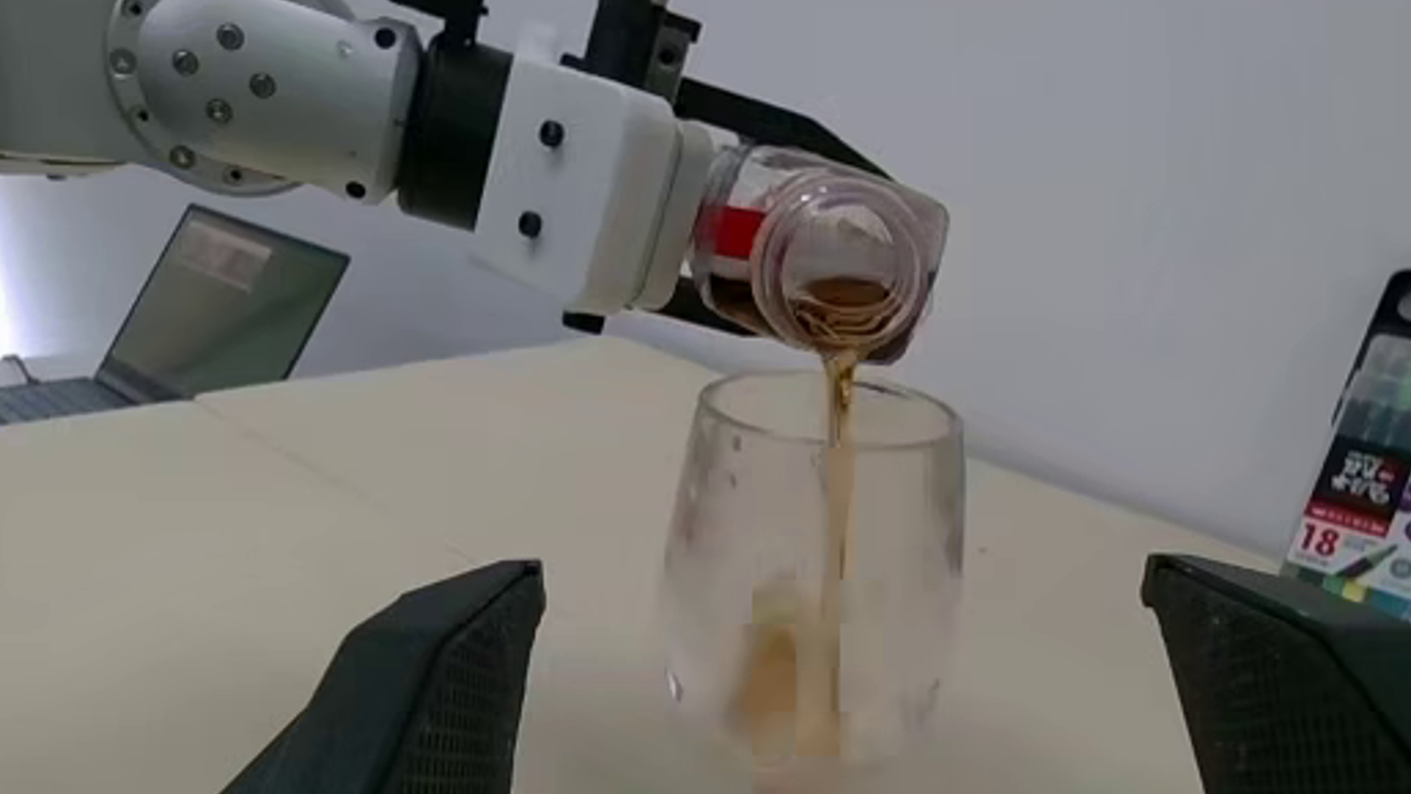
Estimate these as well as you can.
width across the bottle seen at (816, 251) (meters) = 0.053
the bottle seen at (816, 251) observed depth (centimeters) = 23.6
